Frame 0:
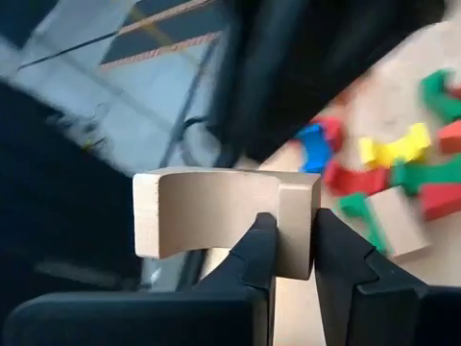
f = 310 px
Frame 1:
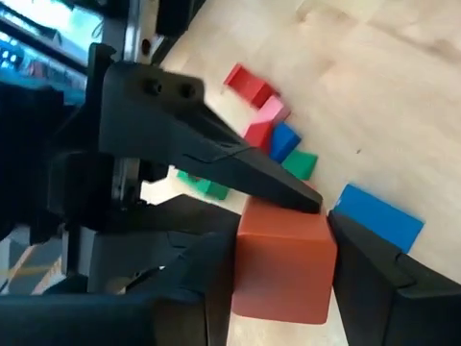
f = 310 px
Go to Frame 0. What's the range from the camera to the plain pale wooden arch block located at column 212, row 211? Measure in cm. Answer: 11.8
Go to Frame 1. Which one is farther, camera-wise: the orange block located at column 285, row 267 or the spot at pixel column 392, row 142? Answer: spot at pixel column 392, row 142
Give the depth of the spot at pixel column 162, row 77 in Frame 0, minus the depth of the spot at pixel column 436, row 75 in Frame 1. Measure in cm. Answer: 215.4
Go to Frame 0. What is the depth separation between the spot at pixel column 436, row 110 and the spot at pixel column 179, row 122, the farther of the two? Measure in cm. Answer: 167.9
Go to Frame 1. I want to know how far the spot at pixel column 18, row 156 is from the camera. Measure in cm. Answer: 11.3
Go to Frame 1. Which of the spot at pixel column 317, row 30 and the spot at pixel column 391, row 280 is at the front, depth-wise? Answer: spot at pixel column 391, row 280
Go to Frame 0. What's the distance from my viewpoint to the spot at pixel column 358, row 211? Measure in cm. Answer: 28.7
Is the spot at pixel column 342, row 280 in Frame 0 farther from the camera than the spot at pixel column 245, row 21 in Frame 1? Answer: no
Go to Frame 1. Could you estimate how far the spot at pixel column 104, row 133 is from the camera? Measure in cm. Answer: 10.5
